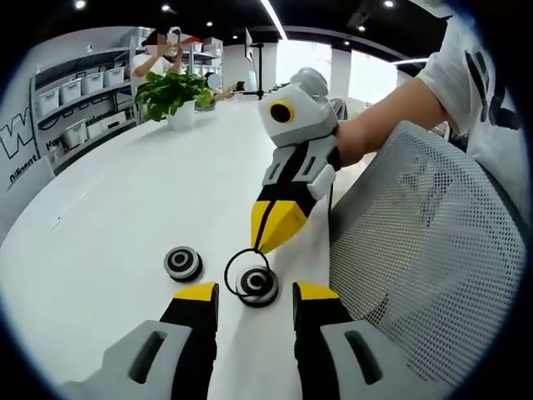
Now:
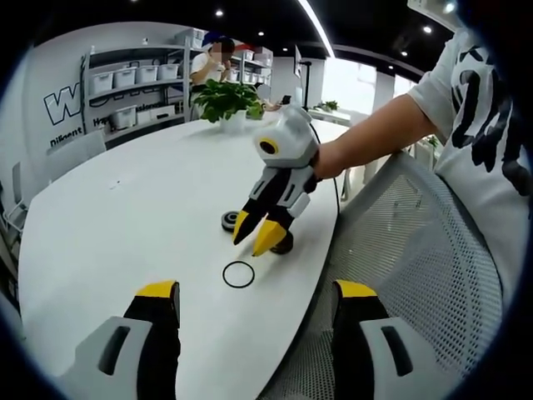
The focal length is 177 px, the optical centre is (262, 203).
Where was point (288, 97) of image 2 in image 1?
[242, 83]
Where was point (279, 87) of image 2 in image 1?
[231, 76]
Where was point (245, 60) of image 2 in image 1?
[194, 53]
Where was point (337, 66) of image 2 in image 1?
[290, 47]
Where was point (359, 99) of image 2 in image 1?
hidden
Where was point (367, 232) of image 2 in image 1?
[380, 241]
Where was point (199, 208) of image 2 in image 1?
[139, 245]
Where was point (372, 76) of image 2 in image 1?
[328, 54]
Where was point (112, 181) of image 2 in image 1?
[56, 217]
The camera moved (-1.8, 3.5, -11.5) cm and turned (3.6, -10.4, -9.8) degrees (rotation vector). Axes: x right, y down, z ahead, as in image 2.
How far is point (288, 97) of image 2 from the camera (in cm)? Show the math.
Match in image 1: (242, 83)
Lens distortion: too large to triangulate
Estimated depth ≈ 195.1 cm
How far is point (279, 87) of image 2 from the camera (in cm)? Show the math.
Match in image 1: (231, 76)
Lens distortion: too large to triangulate
Estimated depth ≈ 466.9 cm
